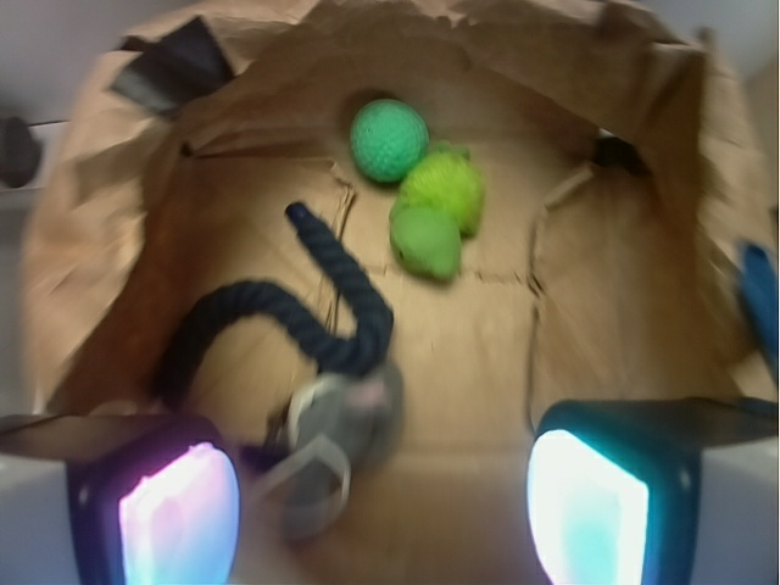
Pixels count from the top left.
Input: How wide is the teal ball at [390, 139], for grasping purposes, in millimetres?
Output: 41 millimetres.
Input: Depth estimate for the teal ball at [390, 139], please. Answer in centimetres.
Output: 20.0 centimetres.
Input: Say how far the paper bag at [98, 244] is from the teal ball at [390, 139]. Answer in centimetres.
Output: 13.9 centimetres.
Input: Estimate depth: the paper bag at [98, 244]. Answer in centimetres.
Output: 12.0 centimetres.
